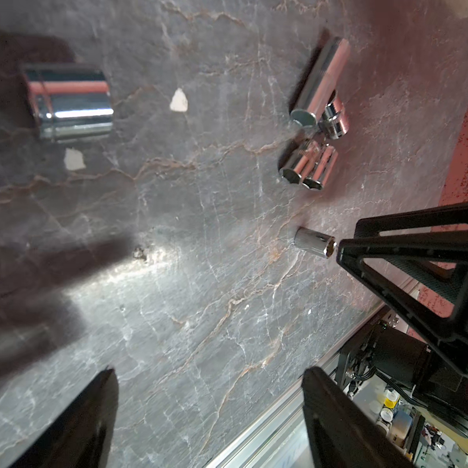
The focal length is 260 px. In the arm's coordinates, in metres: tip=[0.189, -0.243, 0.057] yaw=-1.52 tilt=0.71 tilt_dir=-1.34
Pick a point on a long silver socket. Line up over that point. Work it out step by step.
Long silver socket: at (328, 67)
Spot straight below the gripper: (146, 315)
Error right in the picture: about 0.119 m
Error up in the picture: about 0.112 m
Picture right, in the arm's axes = (cos(yaw), sin(yaw)) = (cos(-1.52), sin(-1.52)) = (0.051, -0.999)
Picture up, in the arm's axes = (-sin(yaw), cos(yaw)) = (0.999, 0.051)
Move = error right * picture right + error up * picture up = 0.119 * (0.051, -0.999) + 0.112 * (0.999, 0.051) = (0.118, -0.113) m
New position = tip + move = (0.189, -0.243) + (0.118, -0.113) = (0.307, -0.356) m
Distance to move = sqrt(0.118^2 + (-0.113)^2) = 0.163 m
Lined up to begin with (within 0.02 m)? 0.163 >= 0.02, so no
